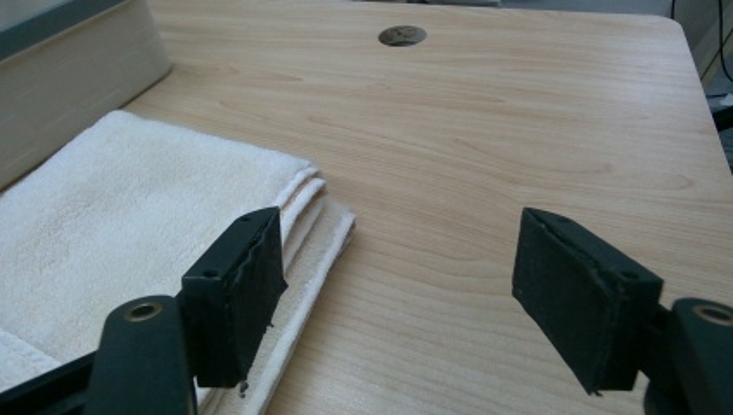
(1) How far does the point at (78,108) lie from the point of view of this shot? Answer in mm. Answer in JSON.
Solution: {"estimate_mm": 302}
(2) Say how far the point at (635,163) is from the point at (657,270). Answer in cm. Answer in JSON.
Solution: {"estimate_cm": 8.0}
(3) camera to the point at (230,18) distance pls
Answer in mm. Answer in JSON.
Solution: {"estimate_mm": 465}
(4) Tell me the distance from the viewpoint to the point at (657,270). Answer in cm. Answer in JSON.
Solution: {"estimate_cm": 18.0}
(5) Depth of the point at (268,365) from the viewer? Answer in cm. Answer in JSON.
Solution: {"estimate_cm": 15.0}
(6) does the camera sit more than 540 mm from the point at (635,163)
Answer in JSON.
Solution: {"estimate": false}
